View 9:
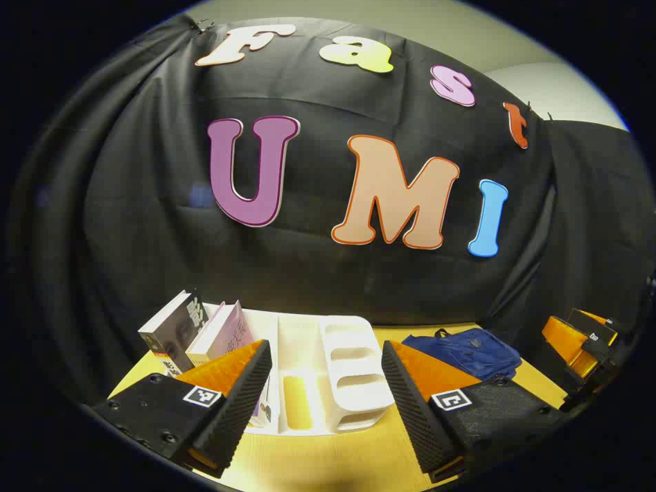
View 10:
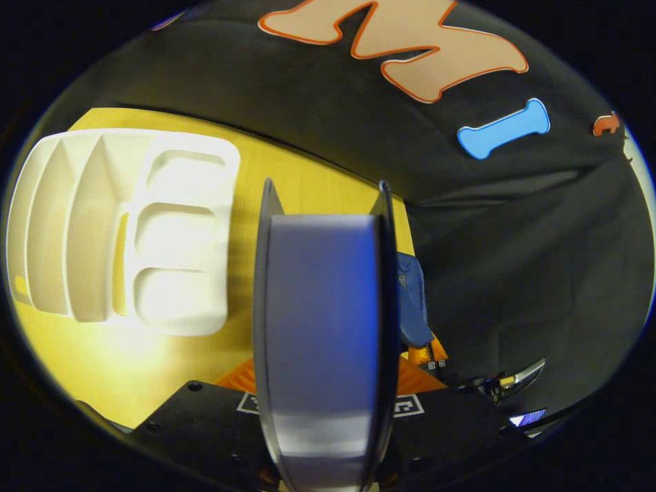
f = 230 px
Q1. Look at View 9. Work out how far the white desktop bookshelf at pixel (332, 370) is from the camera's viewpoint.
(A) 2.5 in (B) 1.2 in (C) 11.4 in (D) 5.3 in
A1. (C)

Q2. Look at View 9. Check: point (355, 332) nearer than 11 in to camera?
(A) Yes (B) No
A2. (B)

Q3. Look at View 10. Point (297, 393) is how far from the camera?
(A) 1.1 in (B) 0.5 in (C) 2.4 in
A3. (C)

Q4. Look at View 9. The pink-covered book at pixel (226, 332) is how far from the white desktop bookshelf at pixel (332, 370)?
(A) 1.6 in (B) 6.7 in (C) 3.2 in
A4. (B)

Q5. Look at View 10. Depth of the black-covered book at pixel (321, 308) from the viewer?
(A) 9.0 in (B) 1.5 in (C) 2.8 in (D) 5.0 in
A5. (C)

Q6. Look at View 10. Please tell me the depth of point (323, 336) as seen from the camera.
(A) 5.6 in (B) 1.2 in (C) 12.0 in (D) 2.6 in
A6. (D)

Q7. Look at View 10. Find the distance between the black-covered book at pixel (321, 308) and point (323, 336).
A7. 0.4 in

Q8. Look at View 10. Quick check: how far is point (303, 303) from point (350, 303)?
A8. 0.6 in

